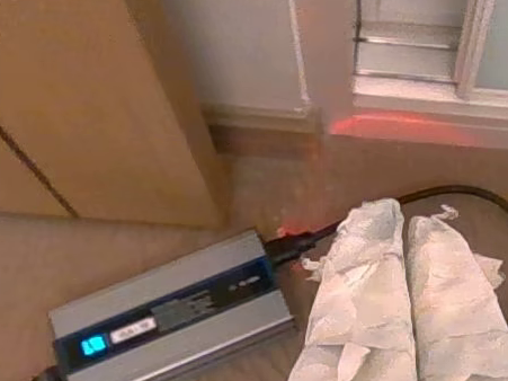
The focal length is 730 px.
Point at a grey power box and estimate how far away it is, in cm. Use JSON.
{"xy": [152, 328], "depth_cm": 70.3}
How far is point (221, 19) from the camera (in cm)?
64.1
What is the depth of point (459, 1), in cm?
79.0
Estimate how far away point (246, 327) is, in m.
0.70
